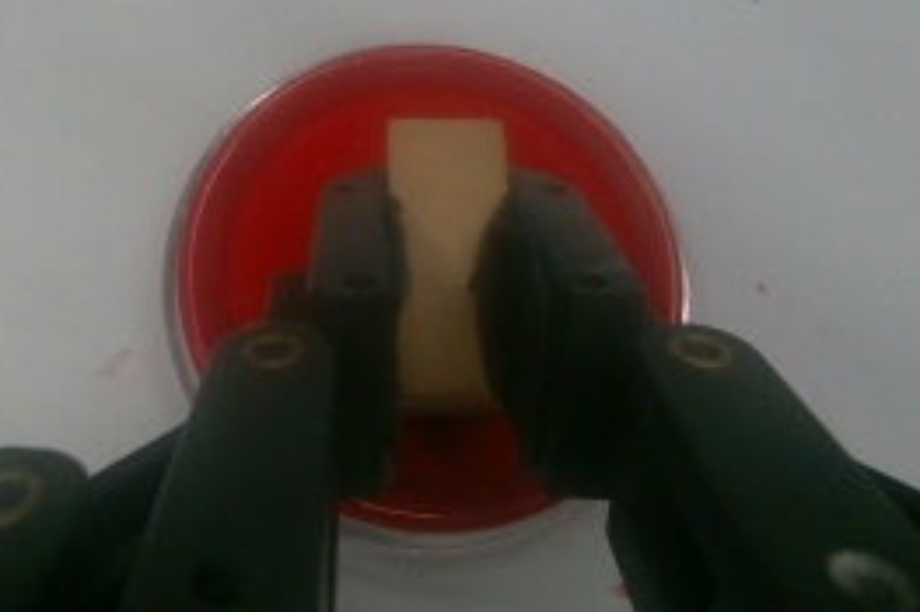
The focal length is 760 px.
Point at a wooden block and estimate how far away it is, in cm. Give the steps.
Pixel: (446, 152)
Edges: (447, 120), (447, 414)
Apparent span = 414 - 120 = 294 px
True span ≈ 3.6 cm
Distance from the camera = focal length × true span / apparent span = 760 × 3.6 / 294 = 9.3 cm
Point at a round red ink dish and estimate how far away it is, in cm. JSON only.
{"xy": [460, 501], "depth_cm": 10.1}
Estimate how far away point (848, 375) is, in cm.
12.7
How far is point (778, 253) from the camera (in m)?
0.134
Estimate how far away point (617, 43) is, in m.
0.148
